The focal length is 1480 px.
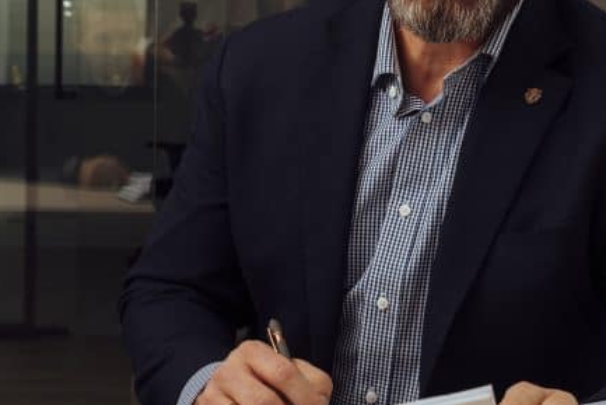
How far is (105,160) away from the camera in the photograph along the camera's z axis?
3399 millimetres

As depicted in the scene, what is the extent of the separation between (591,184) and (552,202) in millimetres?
50

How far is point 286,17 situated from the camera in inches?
79.6

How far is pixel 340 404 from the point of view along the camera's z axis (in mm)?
1838

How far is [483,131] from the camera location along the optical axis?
1780 mm

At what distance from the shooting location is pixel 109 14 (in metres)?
3.35

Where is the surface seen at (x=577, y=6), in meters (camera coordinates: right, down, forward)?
(0.35, -0.25, 1.91)

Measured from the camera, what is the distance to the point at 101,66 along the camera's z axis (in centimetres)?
337

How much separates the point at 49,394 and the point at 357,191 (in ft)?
6.02

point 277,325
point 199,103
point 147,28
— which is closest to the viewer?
point 277,325

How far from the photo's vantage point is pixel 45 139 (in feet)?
11.2

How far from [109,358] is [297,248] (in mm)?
1735

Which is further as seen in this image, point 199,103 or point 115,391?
point 115,391

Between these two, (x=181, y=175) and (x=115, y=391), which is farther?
(x=115, y=391)

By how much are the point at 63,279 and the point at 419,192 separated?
5.83 ft

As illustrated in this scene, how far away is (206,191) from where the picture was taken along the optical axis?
1912 millimetres

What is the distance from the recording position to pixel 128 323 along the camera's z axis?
1807mm

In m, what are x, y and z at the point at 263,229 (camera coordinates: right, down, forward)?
(-0.05, 0.03, 1.84)

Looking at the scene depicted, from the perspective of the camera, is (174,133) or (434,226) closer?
(434,226)

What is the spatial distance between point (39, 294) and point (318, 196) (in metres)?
1.75

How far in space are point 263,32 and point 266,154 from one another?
0.21 metres

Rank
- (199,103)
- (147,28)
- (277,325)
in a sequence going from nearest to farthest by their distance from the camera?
1. (277,325)
2. (199,103)
3. (147,28)

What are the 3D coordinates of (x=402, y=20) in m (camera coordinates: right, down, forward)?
(0.12, -0.23, 1.86)
